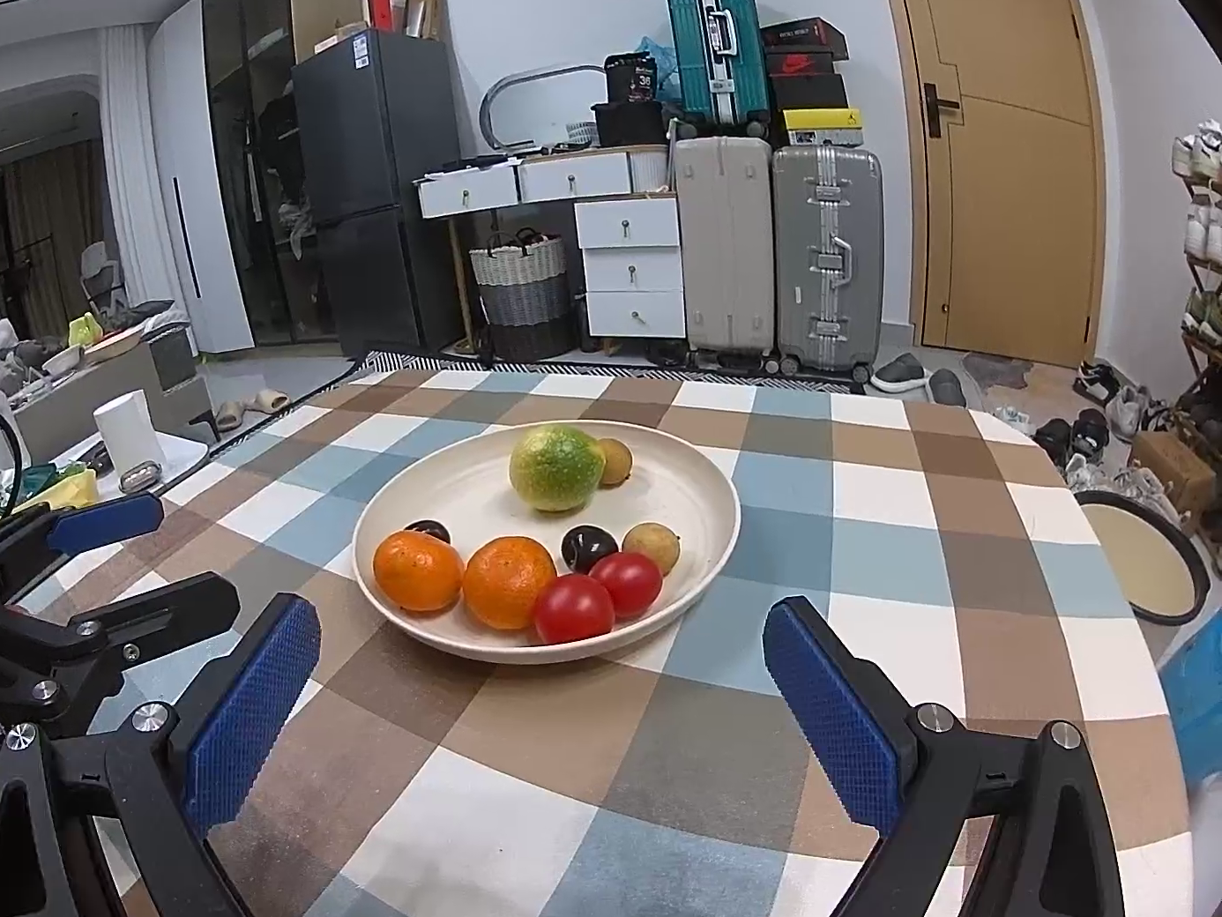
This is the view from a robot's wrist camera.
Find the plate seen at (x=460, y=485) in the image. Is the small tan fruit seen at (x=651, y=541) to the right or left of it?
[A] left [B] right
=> B
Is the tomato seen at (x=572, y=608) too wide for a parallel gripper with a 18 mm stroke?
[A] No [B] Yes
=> B
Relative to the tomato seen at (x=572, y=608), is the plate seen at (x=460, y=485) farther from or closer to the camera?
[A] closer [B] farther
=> B
